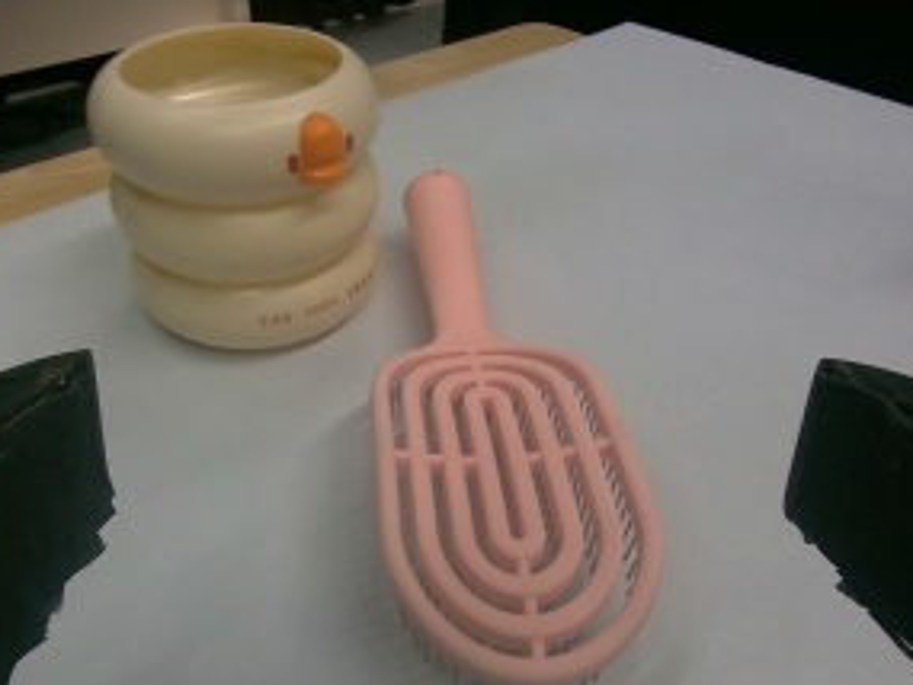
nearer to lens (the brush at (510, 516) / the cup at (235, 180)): the brush
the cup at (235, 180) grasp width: 9.6 centimetres
